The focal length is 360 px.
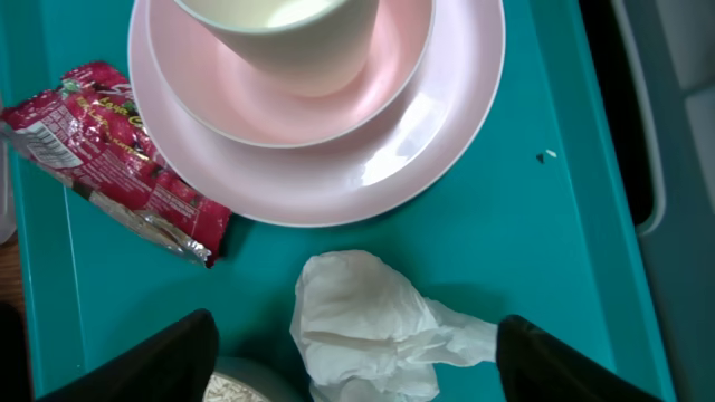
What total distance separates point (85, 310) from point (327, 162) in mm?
158

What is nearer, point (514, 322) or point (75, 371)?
point (514, 322)

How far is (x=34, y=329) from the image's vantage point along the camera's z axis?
0.603ft

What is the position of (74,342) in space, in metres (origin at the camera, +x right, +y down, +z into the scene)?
(-0.154, 0.076, 0.194)

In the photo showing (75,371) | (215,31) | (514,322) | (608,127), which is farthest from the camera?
(75,371)

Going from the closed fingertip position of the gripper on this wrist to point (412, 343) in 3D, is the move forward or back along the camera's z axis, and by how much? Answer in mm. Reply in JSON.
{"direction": "forward", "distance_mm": 57}

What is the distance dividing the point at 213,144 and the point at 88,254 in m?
0.099

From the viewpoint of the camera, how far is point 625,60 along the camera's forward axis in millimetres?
159

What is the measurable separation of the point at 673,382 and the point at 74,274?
1.012ft

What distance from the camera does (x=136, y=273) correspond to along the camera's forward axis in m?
0.198

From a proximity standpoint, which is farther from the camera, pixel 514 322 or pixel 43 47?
pixel 43 47

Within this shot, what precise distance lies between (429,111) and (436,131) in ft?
0.036

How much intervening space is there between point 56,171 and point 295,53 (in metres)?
0.134

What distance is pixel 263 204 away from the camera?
17.7 centimetres

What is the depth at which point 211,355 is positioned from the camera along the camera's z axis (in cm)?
9.3

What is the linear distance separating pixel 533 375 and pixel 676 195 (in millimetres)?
122

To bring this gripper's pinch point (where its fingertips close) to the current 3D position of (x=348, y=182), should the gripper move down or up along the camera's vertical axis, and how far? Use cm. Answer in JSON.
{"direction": "up", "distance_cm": 4.4}

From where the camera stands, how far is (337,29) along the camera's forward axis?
0.377 ft

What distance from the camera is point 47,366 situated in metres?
0.184

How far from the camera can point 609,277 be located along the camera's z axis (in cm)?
17.5

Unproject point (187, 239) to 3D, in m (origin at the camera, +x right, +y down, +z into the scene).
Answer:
(-0.074, 0.016, 0.156)

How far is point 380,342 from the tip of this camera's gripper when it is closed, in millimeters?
58

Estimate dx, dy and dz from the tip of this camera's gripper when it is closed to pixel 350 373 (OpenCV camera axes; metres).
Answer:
(-0.003, 0.037, 0.053)

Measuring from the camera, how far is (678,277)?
15.3cm

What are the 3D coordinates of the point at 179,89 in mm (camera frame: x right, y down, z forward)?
(-75, -47, 151)

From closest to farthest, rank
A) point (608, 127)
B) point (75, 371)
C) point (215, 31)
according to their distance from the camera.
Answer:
point (215, 31) < point (608, 127) < point (75, 371)
